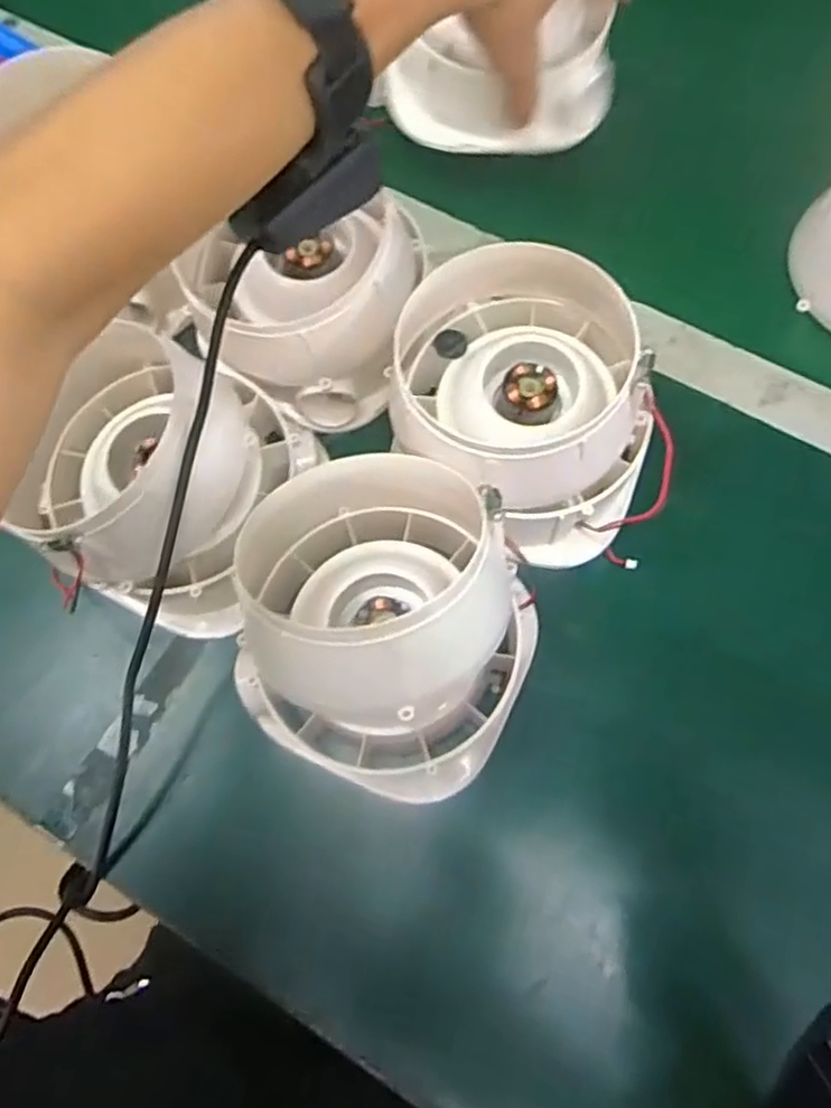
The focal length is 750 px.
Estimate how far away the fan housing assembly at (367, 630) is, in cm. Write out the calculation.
Opposite edges: (385, 453), (387, 799)
Actual span ≈ 16.7 cm
Span in pixels = √((387 - 385)² + (799 - 453)²) = 346 px
Depth = focal length × actual span / span in pixels = 750 × 16.7 / 346 = 36.2 cm
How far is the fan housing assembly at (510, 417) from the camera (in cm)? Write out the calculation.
Opposite edges: (533, 243), (535, 567)
Actual span ≈ 17.0 cm
Span in pixels = √((535 - 533)² + (567 - 243)²) = 324 px
Depth = focal length × actual span / span in pixels = 750 × 17.0 / 324 = 39.4 cm
